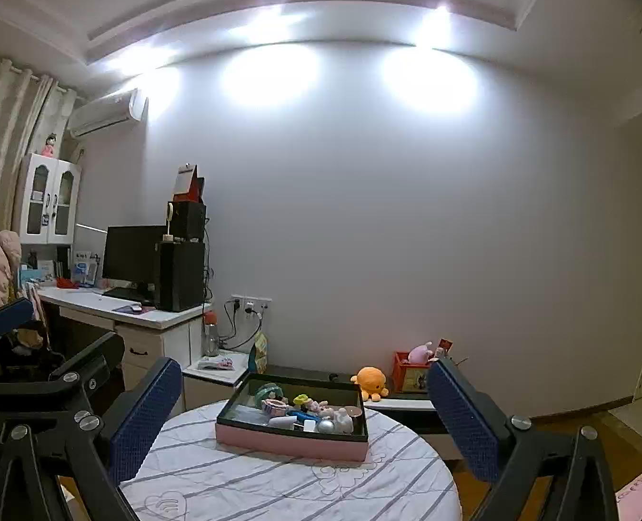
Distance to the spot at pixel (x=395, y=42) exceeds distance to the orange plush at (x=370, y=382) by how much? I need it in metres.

0.29 metres

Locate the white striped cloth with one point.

(x=289, y=499)

